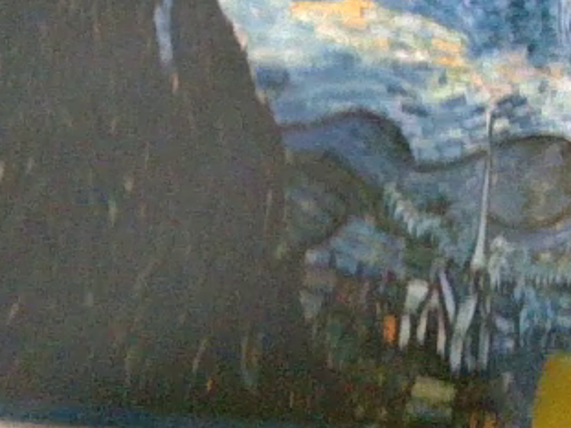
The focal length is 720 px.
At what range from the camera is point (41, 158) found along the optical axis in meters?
0.060

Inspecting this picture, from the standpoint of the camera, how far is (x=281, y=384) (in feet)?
0.256

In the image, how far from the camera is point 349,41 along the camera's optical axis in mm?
83

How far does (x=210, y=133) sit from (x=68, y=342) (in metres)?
0.024

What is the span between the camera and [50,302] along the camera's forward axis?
0.200ft

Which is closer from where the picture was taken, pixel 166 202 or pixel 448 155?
pixel 166 202

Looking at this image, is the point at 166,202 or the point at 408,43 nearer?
the point at 166,202

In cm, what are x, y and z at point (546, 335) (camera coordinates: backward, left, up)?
(-10.9, -3.7, -1.7)

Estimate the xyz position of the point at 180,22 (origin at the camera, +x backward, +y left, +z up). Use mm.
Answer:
(-68, 10, 19)

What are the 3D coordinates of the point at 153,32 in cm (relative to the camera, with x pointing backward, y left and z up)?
(-6.6, 1.3, 1.7)

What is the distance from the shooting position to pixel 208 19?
0.071 meters

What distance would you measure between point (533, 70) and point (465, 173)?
22 millimetres

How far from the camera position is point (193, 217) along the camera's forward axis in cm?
7.0

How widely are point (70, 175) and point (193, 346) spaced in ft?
0.069

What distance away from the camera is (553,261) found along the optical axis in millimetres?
110

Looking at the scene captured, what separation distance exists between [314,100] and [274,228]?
0.050ft

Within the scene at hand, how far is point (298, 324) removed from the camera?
0.079 metres

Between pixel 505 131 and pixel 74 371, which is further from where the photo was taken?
pixel 505 131

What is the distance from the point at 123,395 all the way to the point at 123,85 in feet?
0.092

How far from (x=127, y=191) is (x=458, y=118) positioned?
0.164 ft

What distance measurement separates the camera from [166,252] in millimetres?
68
